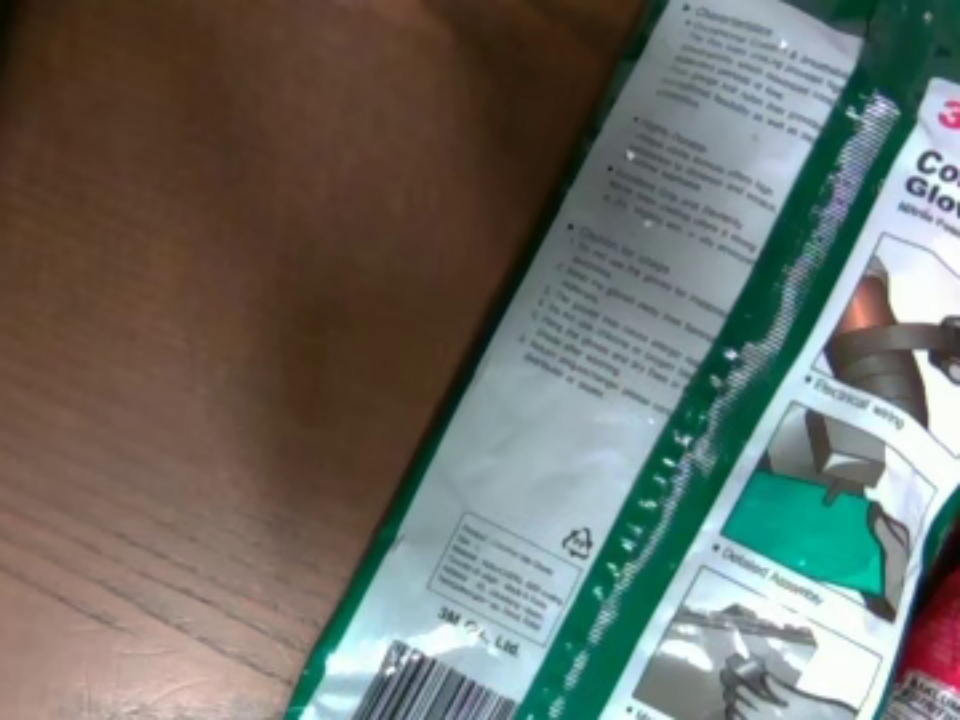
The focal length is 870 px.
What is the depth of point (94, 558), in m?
0.231
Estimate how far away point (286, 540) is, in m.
0.232
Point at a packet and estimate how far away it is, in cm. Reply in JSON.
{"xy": [828, 236], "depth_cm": 21.6}
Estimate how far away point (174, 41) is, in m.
0.232
